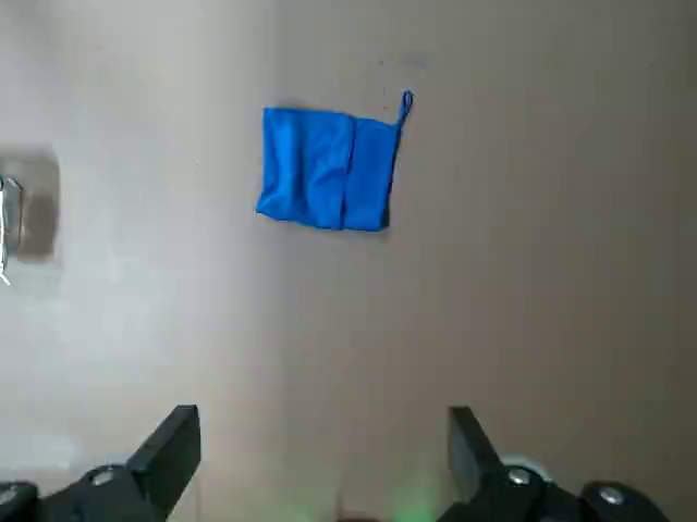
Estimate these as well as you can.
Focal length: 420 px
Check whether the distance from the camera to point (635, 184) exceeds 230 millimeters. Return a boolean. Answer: true
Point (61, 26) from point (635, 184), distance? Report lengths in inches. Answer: The distance is about 30.5 inches.
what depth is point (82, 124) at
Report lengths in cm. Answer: 56.1 centimeters or so.
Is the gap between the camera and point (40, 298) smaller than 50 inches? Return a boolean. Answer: true
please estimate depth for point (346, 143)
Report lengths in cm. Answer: Looks like 54.6 centimeters.
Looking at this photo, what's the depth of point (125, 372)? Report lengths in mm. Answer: 620 millimeters or so.
